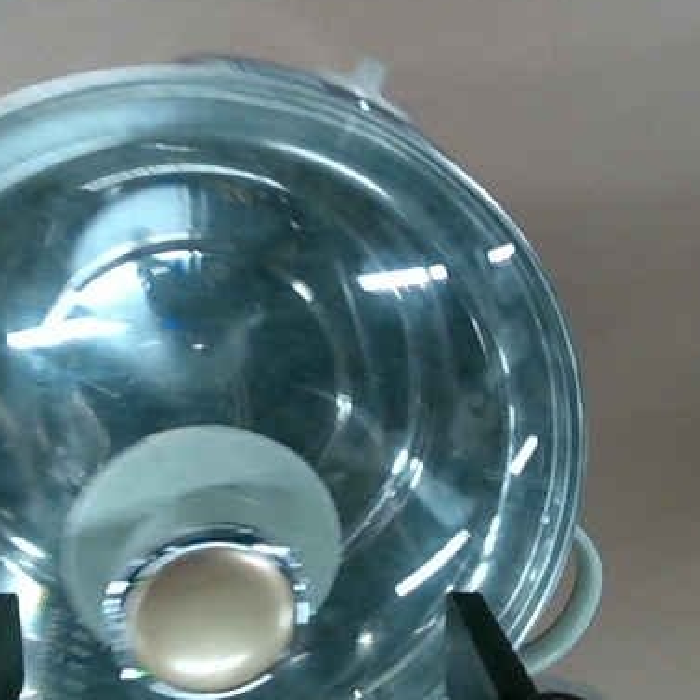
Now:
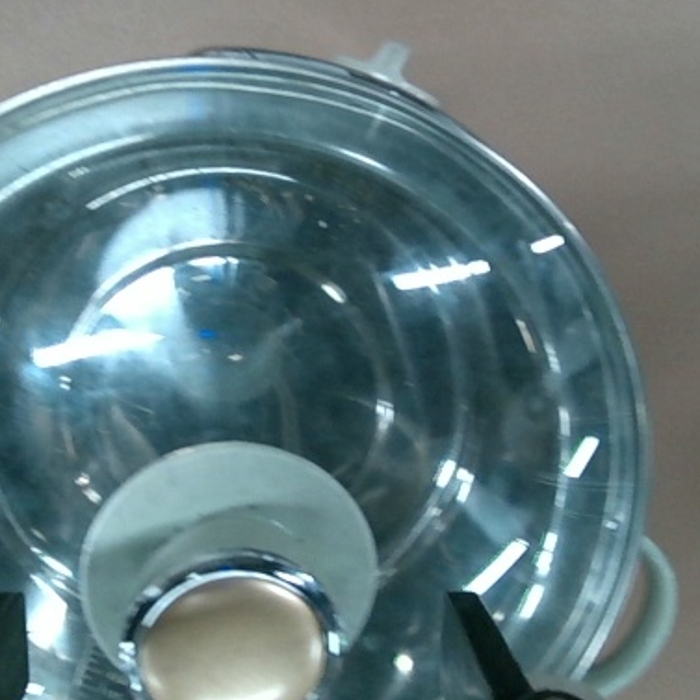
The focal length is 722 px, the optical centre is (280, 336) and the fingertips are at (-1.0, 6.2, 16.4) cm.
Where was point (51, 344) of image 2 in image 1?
[25, 328]
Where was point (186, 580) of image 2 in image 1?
[171, 550]
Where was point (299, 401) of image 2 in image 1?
[268, 392]
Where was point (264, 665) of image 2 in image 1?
[240, 629]
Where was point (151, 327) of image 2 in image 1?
[118, 316]
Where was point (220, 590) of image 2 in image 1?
[202, 559]
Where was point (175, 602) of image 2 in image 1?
[161, 570]
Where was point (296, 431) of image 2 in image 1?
[257, 419]
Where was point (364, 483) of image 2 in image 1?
[324, 469]
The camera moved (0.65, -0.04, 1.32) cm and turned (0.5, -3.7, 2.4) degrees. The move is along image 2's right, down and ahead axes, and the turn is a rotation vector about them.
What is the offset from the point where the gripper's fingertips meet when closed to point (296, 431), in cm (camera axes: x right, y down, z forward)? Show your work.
Same point in image 1: (257, 419)
Lens distortion: small, but the shift is too small to rely on once the turn is undone
Depth ≈ 26.2 cm
Right of the camera = (x − centre x) × depth ÷ focal length = (296 − 280) × 26.2 ÷ 722 = 0.6 cm
Down from the camera = (y − centre y) × depth ÷ focal length = (431 − 336) × 26.2 ÷ 722 = 3.4 cm
Offset = (right, down, depth) − fingertips = (0.6, 3.4, 26.2) − (-1.0, 6.2, 16.4) = (1.6, -2.8, 9.8) cm
Between the fingers? no
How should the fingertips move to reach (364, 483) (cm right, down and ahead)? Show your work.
Same point in image 1: (324, 469)
Lens distortion: small
Without the rotation = (324, 469) rotated by (-0.5, 3.7, -2.4) degrees = (377, 473)
Shift in x = 377 − 364 = 13 px
Pixels from centre = 377 − 280 = 97 px
Depth = (focal length × move right − pixels from centre × move ahead) ÷ shift = (722 × 0.65 − 97 × 1.32) ÷ 13 = (469.3 − 128.04) ÷ 13 = 341.26 ÷ 13 = 26.3 cm
Right of the camera = (x − centre x) × depth ÷ focal length = (364 − 280) × 26.3 ÷ 722 = 3.1 cm
Down from the camera = (y − centre y) × depth ÷ focal length = (483 − 336) × 26.3 ÷ 722 = 5.4 cm
Offset = (right, down, depth) − fingertips = (3.1, 5.4, 26.3) − (-1.0, 6.2, 16.4) = (4.1, -0.8, 9.9) cm
Between the fingers? no
